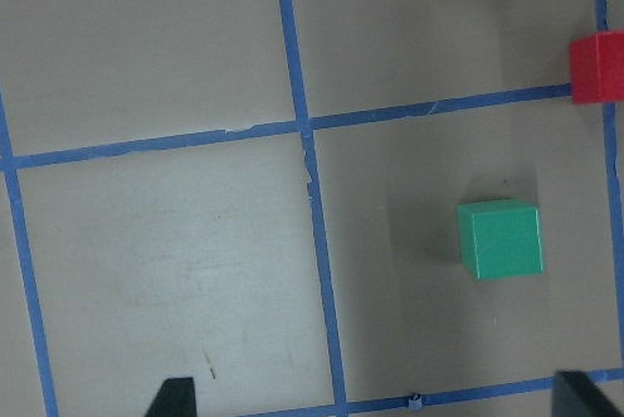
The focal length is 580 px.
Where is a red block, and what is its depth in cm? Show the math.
Pixel: (615, 64)
Endpoints: (616, 30), (622, 100)
Size in the image = sqrt((622 - 616)^2 + (100 - 30)^2) = 70 px
Real size: about 4.9 cm
Depth = focal length * real size / size in the image = 580 * 4.9 / 70 = 40.6 cm
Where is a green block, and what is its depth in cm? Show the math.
Pixel: (501, 231)
Endpoints: (460, 243), (540, 234)
Size in the image = sqrt((540 - 460)^2 + (243 - 234)^2) = 81 px
Real size: about 5.9 cm
Depth = focal length * real size / size in the image = 580 * 5.9 / 81 = 42.2 cm
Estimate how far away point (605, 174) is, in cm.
46.4
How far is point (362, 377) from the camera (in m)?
0.476
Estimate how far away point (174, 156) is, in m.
0.453
